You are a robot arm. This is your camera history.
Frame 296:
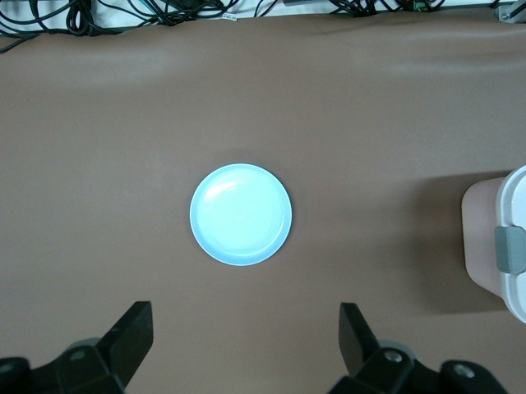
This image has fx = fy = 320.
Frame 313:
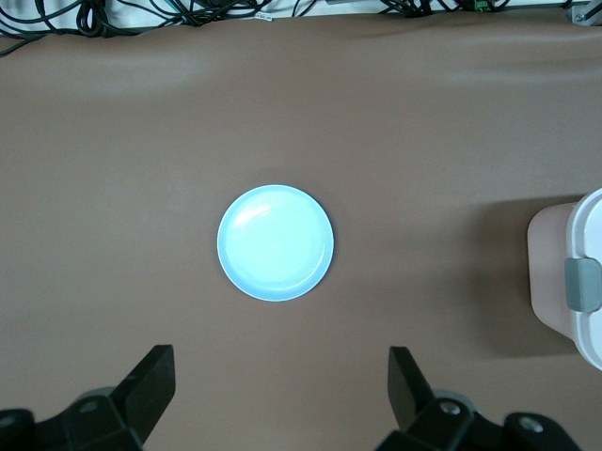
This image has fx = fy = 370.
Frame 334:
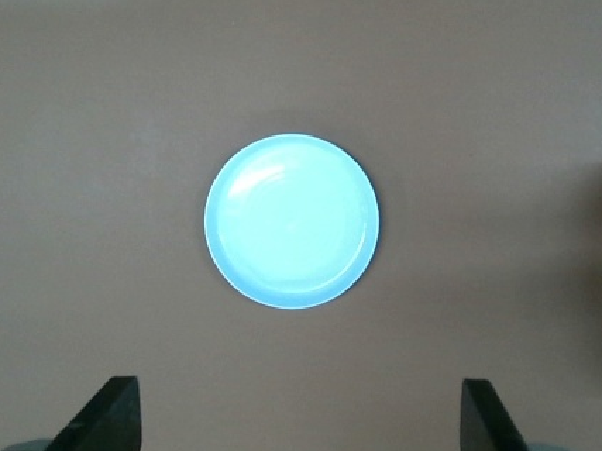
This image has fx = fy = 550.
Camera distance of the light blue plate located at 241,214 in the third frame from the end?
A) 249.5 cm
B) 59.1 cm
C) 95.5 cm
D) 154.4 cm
B
